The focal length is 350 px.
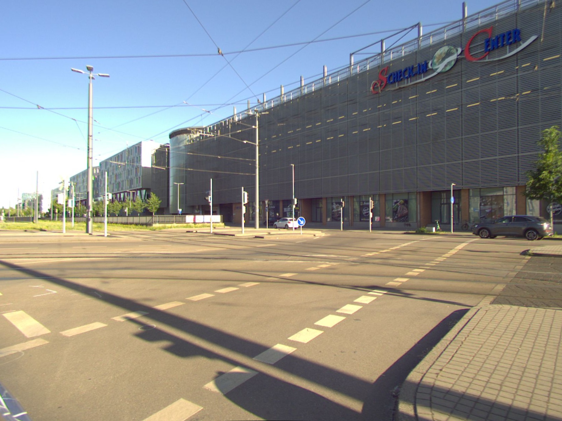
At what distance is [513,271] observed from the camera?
31.0ft

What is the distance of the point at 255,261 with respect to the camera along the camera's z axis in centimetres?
1141

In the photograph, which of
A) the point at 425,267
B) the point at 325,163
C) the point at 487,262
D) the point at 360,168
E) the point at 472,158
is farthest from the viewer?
the point at 325,163

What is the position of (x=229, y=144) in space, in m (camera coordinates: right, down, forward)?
(-11.80, -14.74, 79.51)

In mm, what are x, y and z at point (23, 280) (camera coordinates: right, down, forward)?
(-5962, 1578, 7921)

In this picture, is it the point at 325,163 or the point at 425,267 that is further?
the point at 325,163

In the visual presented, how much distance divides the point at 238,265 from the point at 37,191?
65148 mm

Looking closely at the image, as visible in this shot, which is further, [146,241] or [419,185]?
[419,185]

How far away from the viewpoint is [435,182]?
140 ft

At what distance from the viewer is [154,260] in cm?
1144

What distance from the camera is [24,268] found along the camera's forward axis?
972cm

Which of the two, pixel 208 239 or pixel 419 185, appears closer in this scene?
pixel 208 239

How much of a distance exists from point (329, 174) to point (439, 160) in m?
16.8

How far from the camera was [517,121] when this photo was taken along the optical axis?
3617 cm

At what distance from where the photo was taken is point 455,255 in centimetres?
1316

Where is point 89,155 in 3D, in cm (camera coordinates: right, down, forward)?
(-1491, -412, 2674)

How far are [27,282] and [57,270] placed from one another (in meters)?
1.91

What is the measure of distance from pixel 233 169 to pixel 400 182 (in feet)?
133

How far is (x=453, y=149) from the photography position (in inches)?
1600

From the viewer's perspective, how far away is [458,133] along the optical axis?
40.4 meters

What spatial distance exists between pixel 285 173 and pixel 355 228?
69.0 ft

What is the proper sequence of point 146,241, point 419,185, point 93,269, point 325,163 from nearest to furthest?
point 93,269 → point 146,241 → point 419,185 → point 325,163

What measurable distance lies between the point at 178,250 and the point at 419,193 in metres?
36.6
